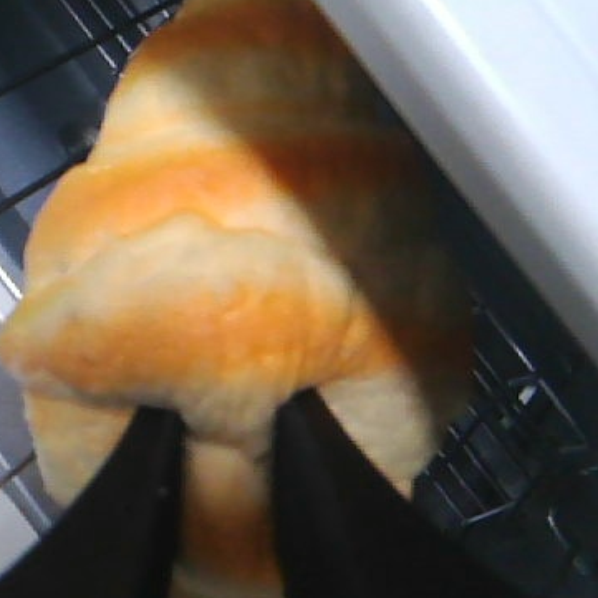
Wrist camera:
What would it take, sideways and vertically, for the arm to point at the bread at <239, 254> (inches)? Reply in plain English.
The lateral and vertical move bringing the gripper in line with the bread at <239, 254> is 0.0 inches to the right and 1.3 inches up.
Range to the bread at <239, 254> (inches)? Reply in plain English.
The bread at <239, 254> has a depth from the camera of 4.0 inches.
